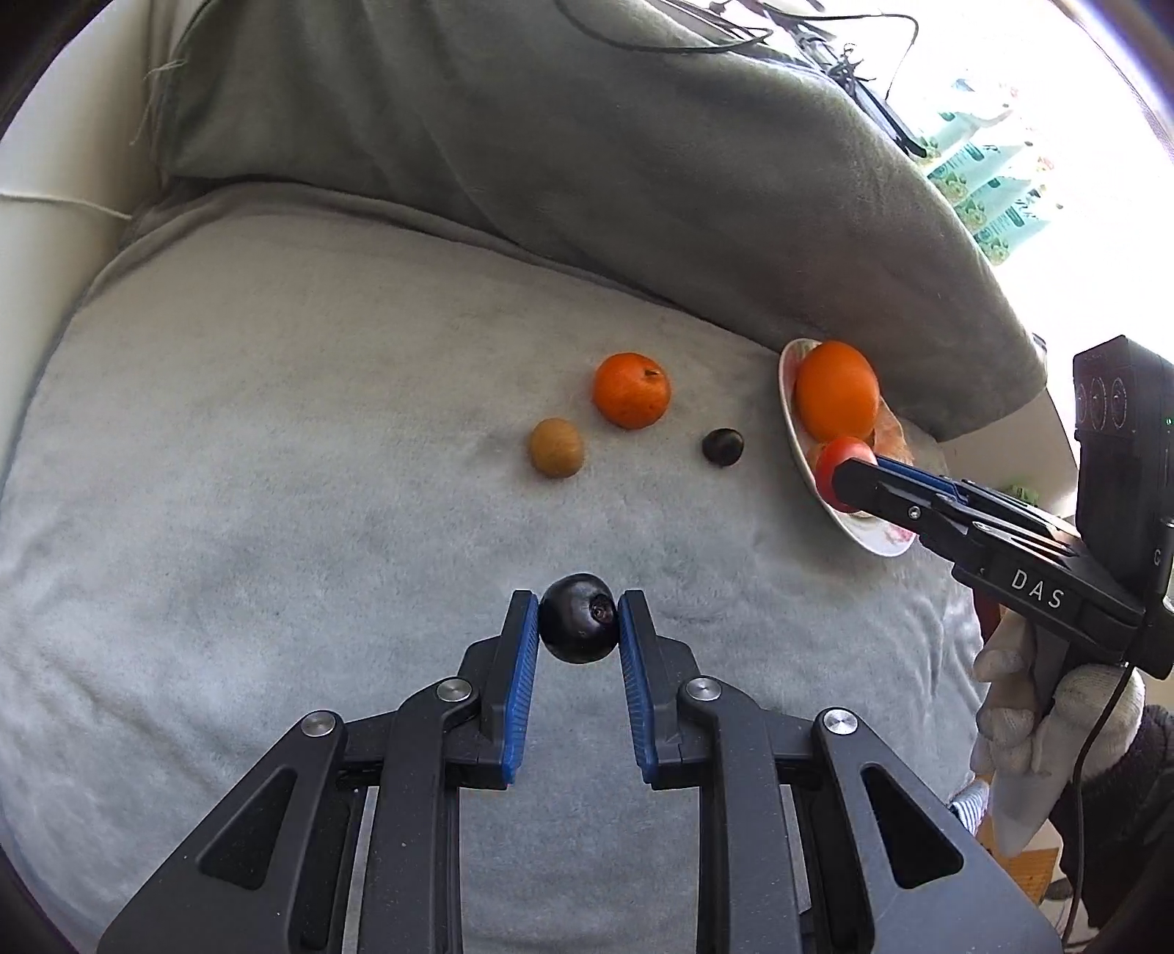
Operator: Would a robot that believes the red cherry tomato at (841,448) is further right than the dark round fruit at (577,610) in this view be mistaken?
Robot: No.
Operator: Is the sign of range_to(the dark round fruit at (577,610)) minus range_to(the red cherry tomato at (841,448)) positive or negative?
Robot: Negative.
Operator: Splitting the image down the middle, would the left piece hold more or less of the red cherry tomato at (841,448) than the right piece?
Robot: Less.
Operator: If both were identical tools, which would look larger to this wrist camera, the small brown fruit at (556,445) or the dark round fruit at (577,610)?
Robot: The dark round fruit.
